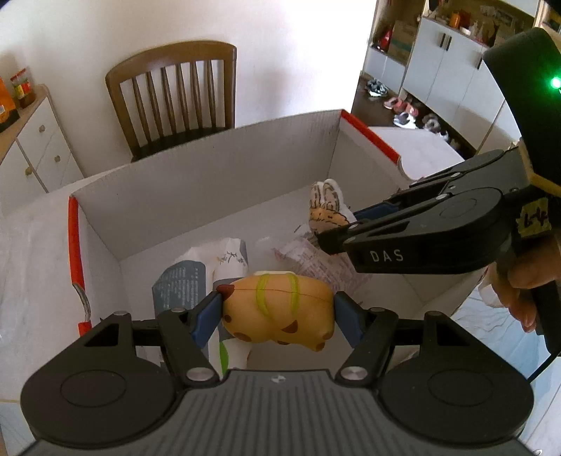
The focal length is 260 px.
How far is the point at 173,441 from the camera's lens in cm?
3.6

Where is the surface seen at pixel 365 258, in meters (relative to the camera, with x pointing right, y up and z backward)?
(0.045, -0.013, -0.130)

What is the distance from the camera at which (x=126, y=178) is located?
189 mm

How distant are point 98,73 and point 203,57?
0.38m

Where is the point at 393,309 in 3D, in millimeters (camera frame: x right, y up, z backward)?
(117, -76, -238)

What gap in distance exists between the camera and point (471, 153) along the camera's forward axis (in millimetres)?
1638

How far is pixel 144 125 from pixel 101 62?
0.31 meters

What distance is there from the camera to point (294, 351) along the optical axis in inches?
8.36

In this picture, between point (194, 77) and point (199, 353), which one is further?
point (194, 77)

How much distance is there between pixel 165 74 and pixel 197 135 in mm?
274

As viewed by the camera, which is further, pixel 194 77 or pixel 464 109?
pixel 464 109

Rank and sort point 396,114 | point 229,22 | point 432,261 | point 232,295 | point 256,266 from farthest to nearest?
point 396,114 → point 229,22 → point 256,266 → point 232,295 → point 432,261

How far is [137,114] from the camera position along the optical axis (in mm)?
788

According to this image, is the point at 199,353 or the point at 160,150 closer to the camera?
the point at 199,353

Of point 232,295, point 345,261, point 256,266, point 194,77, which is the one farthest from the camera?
point 194,77

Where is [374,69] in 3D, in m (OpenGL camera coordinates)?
(1.034, 1.749, -2.264)

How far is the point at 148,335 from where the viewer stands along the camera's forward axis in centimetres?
8.5

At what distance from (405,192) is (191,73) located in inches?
35.33

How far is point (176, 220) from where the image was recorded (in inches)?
10.09

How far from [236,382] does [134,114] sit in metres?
1.01

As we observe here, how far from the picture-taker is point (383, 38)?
1923 mm

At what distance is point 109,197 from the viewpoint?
19.0cm

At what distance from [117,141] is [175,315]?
106.1cm
